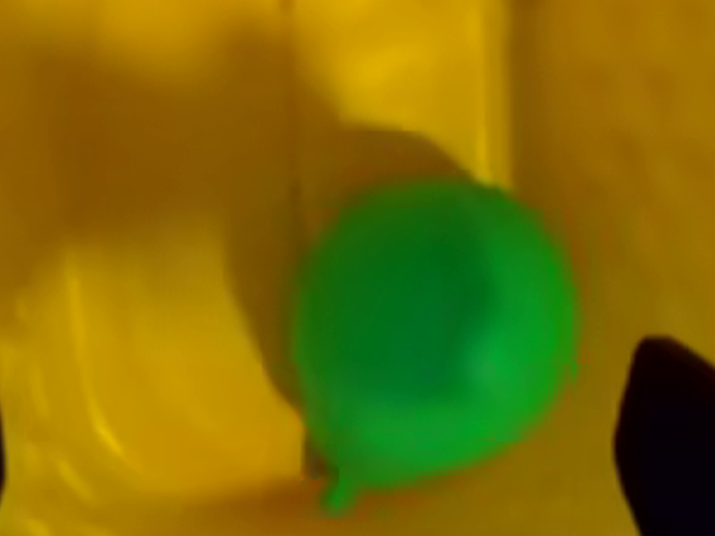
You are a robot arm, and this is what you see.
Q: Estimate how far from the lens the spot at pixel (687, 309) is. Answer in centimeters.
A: ~19.8 cm
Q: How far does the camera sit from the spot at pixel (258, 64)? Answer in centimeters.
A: ~22.4 cm
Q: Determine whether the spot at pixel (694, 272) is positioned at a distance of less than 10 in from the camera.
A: Yes
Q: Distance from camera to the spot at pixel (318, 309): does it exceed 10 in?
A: No
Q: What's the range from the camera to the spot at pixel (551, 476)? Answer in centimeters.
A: ~24.2 cm
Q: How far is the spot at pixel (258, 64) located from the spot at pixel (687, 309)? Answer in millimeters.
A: ~116 mm
